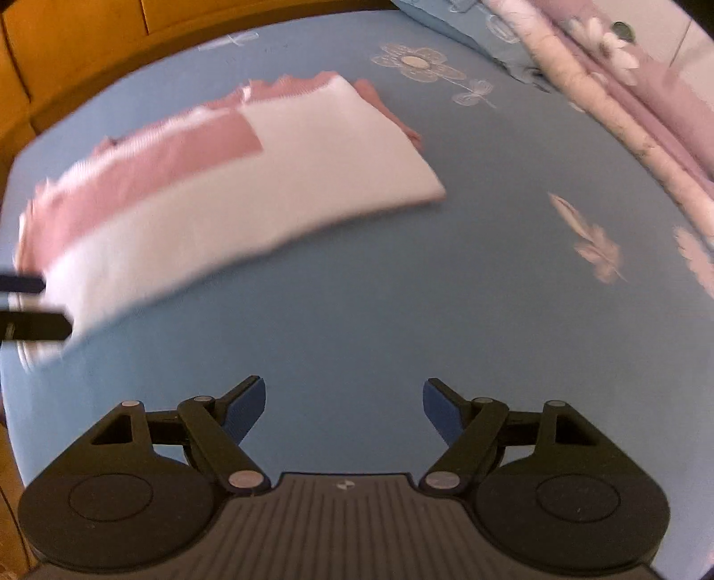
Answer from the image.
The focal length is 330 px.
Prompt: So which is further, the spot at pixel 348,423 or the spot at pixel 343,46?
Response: spot at pixel 343,46

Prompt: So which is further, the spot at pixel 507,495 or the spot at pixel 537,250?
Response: spot at pixel 537,250

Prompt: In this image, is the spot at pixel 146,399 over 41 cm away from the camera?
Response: No.

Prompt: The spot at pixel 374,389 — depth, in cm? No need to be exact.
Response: 24

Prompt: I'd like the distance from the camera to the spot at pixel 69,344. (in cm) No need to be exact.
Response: 23

